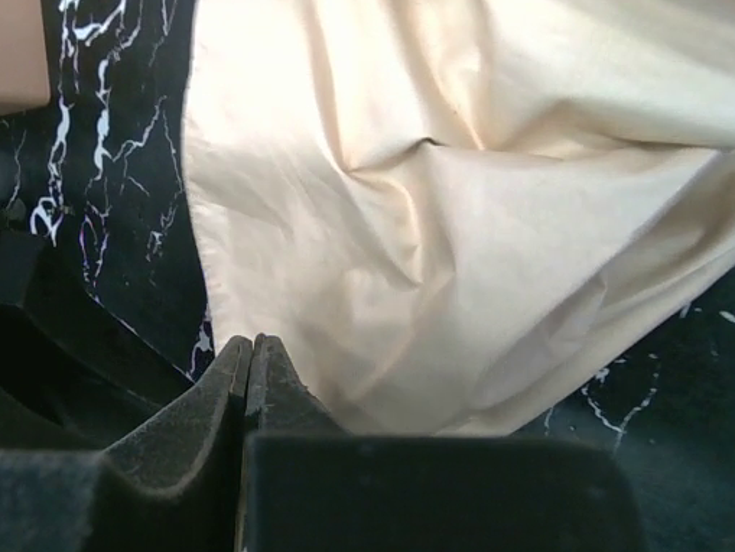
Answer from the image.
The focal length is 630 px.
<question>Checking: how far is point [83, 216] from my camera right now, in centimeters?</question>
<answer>31.4 centimeters</answer>
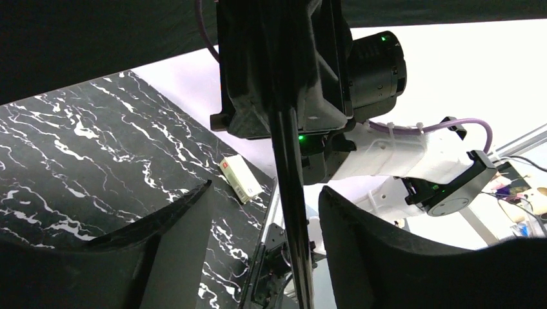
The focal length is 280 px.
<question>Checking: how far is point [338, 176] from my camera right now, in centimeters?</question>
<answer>31.7 centimeters</answer>
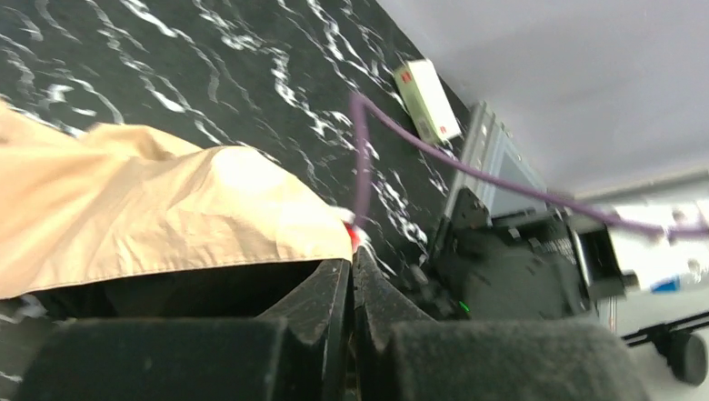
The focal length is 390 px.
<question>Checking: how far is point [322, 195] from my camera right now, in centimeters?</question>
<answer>42.4 centimeters</answer>
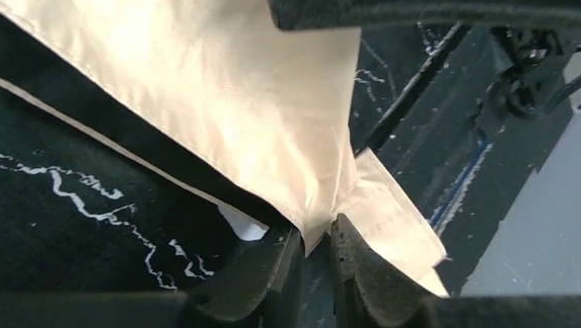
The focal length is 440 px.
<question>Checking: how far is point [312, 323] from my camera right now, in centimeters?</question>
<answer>20.4 centimeters</answer>
